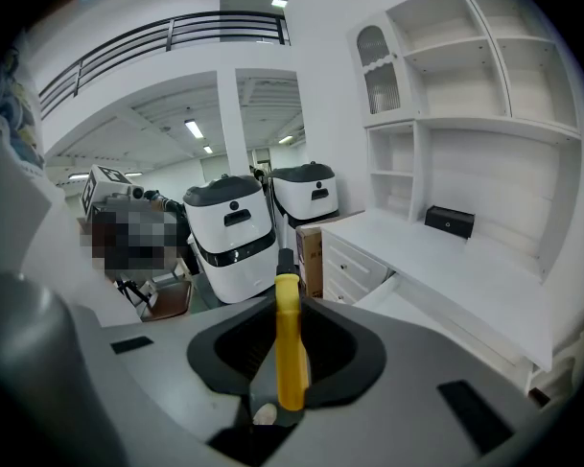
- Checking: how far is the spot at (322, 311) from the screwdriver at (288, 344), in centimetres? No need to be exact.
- ~5 centimetres
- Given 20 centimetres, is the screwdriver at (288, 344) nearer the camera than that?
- Yes
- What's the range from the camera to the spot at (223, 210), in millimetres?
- ~735 millimetres
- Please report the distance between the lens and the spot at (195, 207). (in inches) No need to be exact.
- ~27 inches
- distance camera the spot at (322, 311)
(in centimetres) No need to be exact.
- ~9 centimetres
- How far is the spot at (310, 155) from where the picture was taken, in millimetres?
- ~1649 millimetres
